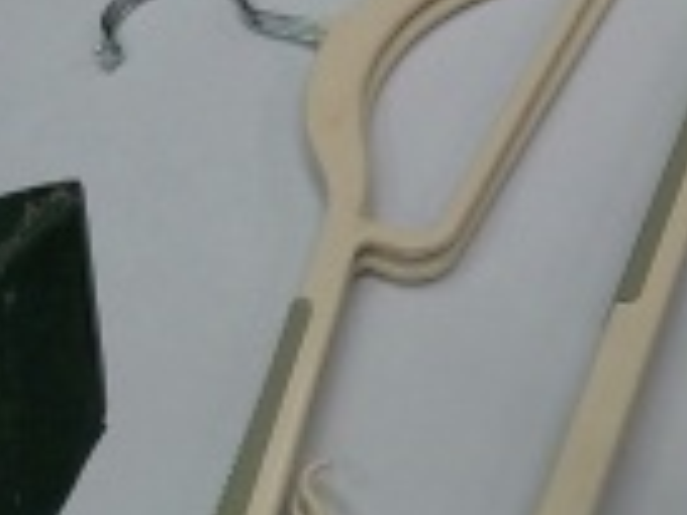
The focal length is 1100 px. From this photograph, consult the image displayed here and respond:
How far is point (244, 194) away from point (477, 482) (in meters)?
0.111

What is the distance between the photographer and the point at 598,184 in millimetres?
296

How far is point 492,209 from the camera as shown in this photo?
296 mm

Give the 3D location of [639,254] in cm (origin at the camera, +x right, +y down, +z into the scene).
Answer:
(7.4, -0.1, 26.8)

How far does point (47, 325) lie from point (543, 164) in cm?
23.1

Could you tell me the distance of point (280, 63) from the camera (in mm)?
348

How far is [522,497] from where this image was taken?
0.788ft

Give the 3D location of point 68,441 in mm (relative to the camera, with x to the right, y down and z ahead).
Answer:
(-22, 15, 94)

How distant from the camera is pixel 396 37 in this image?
342 millimetres

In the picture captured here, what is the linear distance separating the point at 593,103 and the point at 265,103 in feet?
0.325

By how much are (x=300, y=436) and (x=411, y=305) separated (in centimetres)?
4.5

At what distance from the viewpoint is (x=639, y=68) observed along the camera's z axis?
326 mm

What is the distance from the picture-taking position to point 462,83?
0.330 meters

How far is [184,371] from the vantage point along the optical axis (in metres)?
0.274

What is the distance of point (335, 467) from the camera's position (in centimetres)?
25.1

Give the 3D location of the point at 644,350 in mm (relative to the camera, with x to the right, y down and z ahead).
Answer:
(69, 21, 249)
